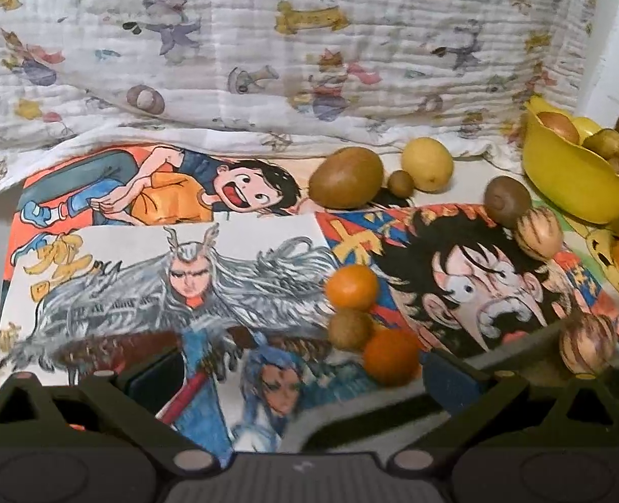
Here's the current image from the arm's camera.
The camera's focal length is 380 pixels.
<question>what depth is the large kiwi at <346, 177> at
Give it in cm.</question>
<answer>roughly 31.7 cm</answer>
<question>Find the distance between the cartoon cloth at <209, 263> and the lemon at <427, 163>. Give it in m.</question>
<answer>roughly 0.237 m</answer>
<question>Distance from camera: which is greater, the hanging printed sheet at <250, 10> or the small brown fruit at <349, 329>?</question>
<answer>the hanging printed sheet</answer>
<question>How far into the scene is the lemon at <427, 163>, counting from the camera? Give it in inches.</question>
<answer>roughly 14.3 in</answer>
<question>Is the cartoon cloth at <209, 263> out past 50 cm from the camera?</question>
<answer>no</answer>
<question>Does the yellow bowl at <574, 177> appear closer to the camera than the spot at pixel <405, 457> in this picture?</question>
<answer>no</answer>
